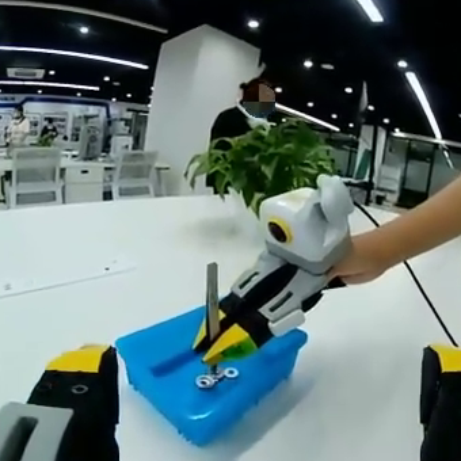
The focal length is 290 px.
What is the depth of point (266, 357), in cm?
31.0
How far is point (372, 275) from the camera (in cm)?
28.8
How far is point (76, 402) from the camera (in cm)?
5.6
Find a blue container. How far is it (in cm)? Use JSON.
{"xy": [163, 366], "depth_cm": 26.5}
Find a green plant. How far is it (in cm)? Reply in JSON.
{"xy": [266, 163], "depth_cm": 67.1}
